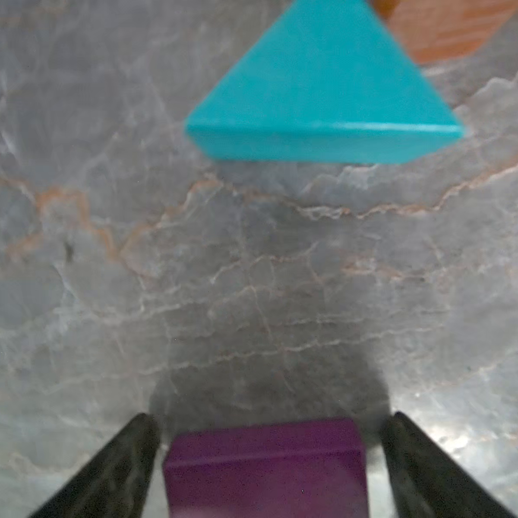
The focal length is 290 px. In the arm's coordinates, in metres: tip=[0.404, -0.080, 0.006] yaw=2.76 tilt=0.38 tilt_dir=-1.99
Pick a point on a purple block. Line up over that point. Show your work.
Purple block: at (263, 465)
Spot straight below the gripper: (267, 426)
Offset right in the image ~ -0.001 m
Offset up in the image ~ -0.004 m
Image right, in the arm's axes = (cos(yaw), sin(yaw)) = (cos(2.76), sin(2.76)) = (-0.928, 0.372)
Image up, in the arm's axes = (-sin(yaw), cos(yaw)) = (-0.372, -0.928)
Move = offset right * image right + offset up * image up = -0.001 * (-0.928, 0.372) + (-0.004) * (-0.372, -0.928) = (0.002, 0.003) m
Target = tip + move = (0.404, -0.080) + (0.002, 0.003) = (0.406, -0.077) m
Distance to move = sqrt(0.002**2 + 0.003**2) = 0.004 m
Lined up before the move (within 0.02 m)? 0.004 < 0.02, so yes
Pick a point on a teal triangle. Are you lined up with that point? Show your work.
Teal triangle: at (322, 89)
Spot straight below the gripper: (267, 426)
Offset right in the image ~ 0.011 m
Offset up in the image ~ 0.085 m
Image right, in the arm's axes = (cos(yaw), sin(yaw)) = (cos(2.76), sin(2.76)) = (-0.928, 0.372)
Image up, in the arm's axes = (-sin(yaw), cos(yaw)) = (-0.372, -0.928)
Move = offset right * image right + offset up * image up = 0.011 * (-0.928, 0.372) + 0.085 * (-0.372, -0.928) = (-0.042, -0.075) m
Target = tip + move = (0.404, -0.080) + (-0.042, -0.075) = (0.362, -0.155) m
Distance to move = sqrt((-0.042)**2 + (-0.075)**2) = 0.086 m
Lined up (within 0.02 m)? 0.086 >= 0.02, so no
